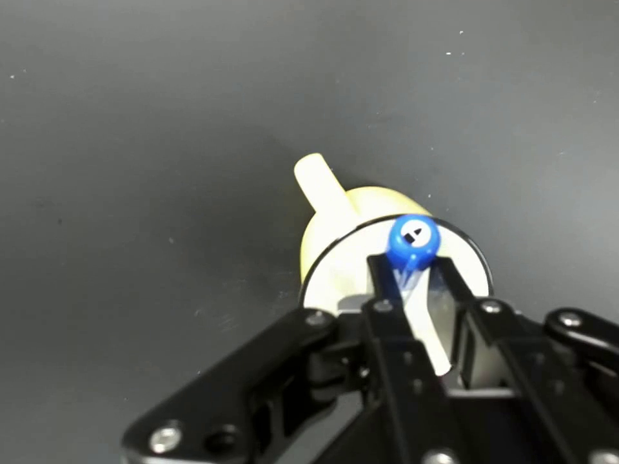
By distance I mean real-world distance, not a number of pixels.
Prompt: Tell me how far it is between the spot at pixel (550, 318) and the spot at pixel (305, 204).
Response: 19.4 centimeters

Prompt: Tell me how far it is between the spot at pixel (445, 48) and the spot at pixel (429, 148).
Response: 5.8 centimeters

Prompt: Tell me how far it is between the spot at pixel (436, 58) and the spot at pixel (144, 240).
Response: 20.8 centimeters

